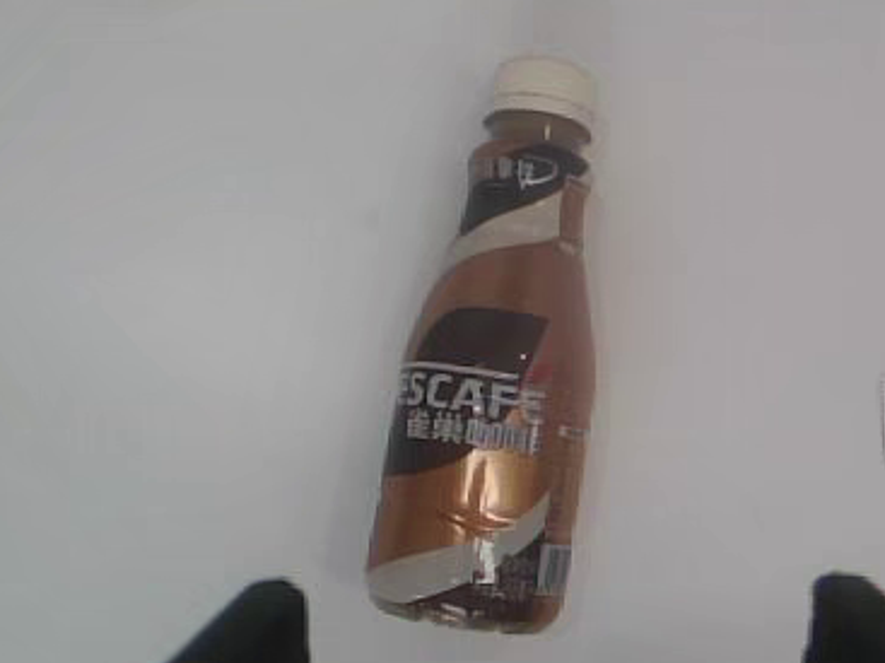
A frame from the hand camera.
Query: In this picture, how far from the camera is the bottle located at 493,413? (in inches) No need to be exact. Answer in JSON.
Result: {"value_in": 12}
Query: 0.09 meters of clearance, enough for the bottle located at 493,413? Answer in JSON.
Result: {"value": true}
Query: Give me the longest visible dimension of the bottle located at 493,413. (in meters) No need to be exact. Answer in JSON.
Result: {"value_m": 0.16}
